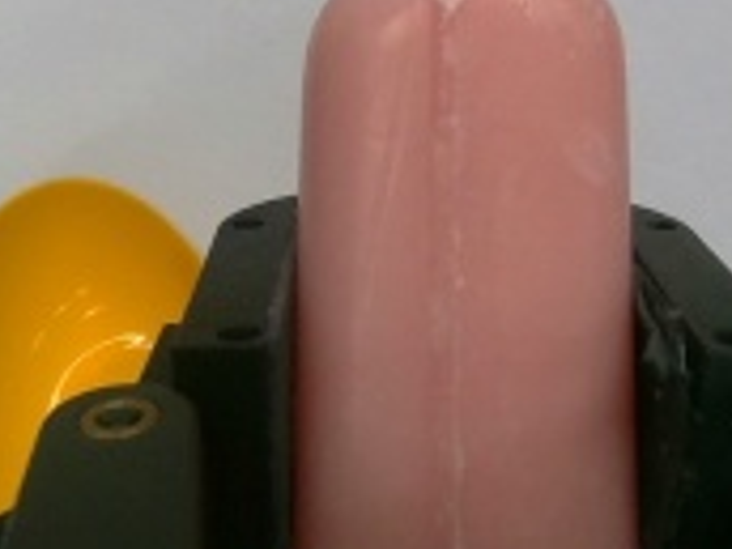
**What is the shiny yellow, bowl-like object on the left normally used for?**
Holding food

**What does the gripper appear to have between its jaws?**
A smooth pink object with rounded corners is between its dark jaws.

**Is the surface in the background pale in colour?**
Yes, it is pale

**What is the Euclidean distance between the yellow bowl at x=40, y=363 and the surface at x=525, y=355 (cm)? Format: JSON**
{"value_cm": 14.9}

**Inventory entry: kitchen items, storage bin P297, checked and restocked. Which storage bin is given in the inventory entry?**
P297

